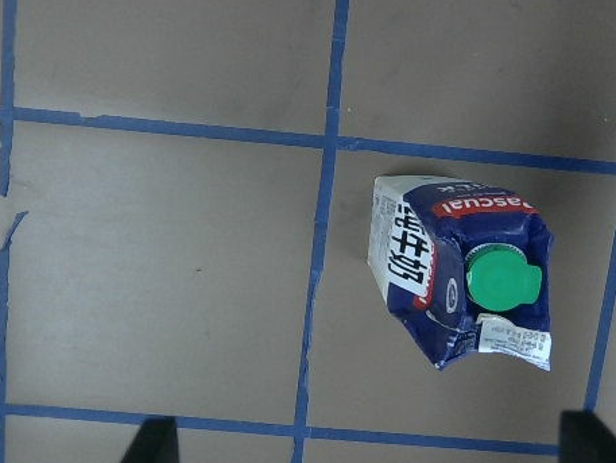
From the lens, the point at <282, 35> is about 18.1 inches away.
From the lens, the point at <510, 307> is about 11.8 inches away.
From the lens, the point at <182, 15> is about 18.0 inches away.
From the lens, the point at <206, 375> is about 20.4 inches away.
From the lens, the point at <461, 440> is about 20.9 inches away.
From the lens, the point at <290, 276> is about 19.7 inches away.
